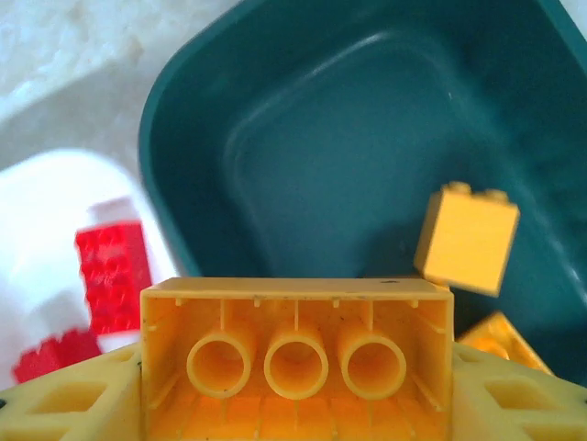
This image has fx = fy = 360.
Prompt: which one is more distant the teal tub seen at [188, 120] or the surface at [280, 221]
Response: the surface at [280, 221]

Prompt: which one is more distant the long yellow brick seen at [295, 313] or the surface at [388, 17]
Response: the surface at [388, 17]

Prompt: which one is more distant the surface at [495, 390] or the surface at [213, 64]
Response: the surface at [213, 64]

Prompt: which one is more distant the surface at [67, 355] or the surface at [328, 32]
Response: the surface at [67, 355]

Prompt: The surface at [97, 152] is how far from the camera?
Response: 22.7 centimetres

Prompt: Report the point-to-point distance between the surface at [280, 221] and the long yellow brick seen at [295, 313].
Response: 12.6 centimetres

